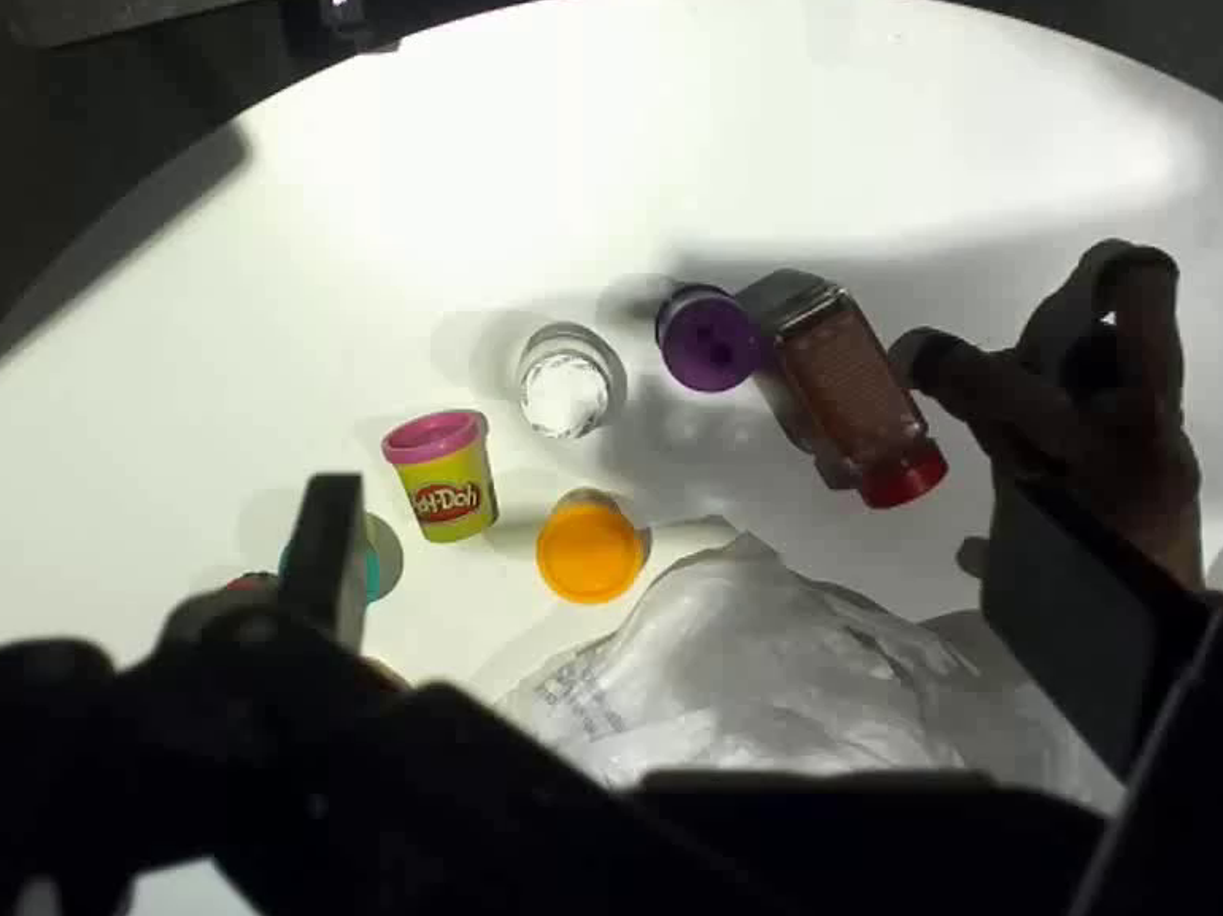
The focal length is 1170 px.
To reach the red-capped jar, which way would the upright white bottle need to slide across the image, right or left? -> right
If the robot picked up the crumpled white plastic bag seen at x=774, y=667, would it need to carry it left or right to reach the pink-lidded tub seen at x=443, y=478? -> left
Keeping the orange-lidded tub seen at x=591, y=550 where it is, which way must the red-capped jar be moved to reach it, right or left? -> left
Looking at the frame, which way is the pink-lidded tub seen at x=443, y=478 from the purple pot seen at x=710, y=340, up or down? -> down
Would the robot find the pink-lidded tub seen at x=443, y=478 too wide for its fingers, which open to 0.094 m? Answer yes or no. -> no
